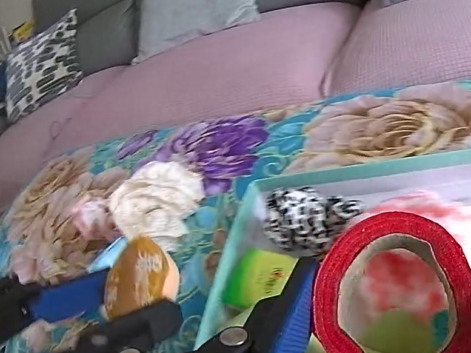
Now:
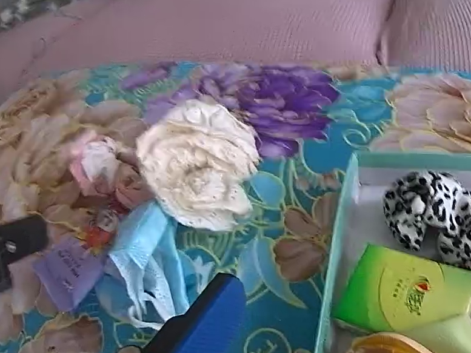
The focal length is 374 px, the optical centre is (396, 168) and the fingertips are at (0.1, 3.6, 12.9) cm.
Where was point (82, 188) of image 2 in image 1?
[84, 235]
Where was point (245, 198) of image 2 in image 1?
[183, 227]
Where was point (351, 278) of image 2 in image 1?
[234, 274]
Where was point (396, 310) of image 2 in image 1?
[257, 293]
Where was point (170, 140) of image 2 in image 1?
[131, 193]
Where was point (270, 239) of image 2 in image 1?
[204, 254]
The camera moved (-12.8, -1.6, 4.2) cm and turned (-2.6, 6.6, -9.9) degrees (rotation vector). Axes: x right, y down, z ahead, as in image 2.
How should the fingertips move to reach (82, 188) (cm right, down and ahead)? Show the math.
Match in image 1: (84, 235)
Lens distortion: too large to triangulate
Depth by eye ≈ 19.1 cm
Right of the camera ≈ -21.8 cm
Down from the camera ≈ 1.4 cm
Offset = (right, down, depth) - fingertips = (-21.8, 1.4, 19.1) - (0.1, 3.6, 12.9) = (-21.9, -2.2, 6.2) cm
Would closing now pinch that exact spot? no
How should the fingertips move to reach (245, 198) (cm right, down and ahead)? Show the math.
Match in image 1: (183, 227)
Lens distortion: too large to triangulate
Depth by eye ≈ 21.7 cm
Right of the camera ≈ -9.3 cm
Down from the camera ≈ 1.9 cm
Offset = (right, down, depth) - fingertips = (-9.3, 1.9, 21.7) - (0.1, 3.6, 12.9) = (-9.4, -1.7, 8.8) cm
Would closing now pinch that exact spot? no
